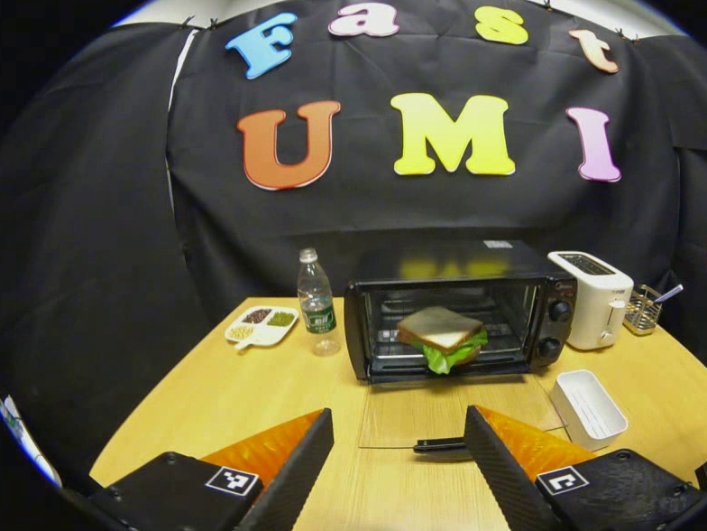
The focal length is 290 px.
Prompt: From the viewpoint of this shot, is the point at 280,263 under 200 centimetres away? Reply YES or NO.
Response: YES

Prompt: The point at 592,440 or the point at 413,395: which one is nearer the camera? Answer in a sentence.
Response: Comparing the point at 592,440 and the point at 413,395, the smaller distance from the camera belongs to the point at 592,440.

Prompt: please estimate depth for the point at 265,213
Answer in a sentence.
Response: The point at 265,213 lies at roughly 79.1 centimetres from the camera.

